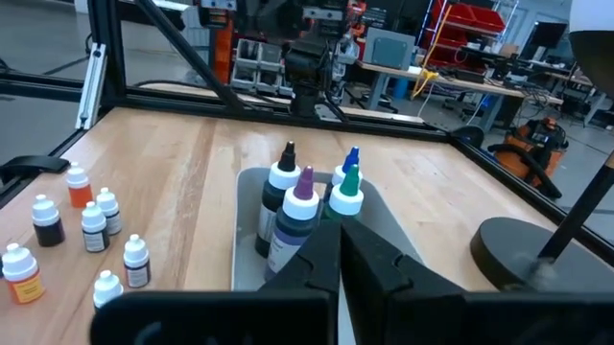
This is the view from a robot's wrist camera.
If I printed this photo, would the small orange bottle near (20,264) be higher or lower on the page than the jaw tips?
The small orange bottle near (20,264) is lower in the photo.
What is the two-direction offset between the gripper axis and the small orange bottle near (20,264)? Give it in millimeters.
You'd move 211 mm left and 79 mm down.
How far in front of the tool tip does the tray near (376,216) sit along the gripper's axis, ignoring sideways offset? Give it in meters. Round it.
The tray near (376,216): 0.17 m.
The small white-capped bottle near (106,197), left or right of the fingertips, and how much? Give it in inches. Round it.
Around 8 in left.
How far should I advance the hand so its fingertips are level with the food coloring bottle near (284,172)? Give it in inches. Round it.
About 6 in.
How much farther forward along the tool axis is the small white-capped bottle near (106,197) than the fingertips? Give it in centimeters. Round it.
Around 16 cm forward.
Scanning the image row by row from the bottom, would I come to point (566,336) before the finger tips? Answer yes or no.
Yes.
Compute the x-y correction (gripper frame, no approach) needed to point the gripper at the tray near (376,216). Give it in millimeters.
Move the gripper 54 mm right and 87 mm down.
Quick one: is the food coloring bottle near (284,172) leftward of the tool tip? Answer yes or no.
yes
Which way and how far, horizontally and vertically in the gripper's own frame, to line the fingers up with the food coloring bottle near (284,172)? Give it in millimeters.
You'd move 31 mm left and 37 mm down.
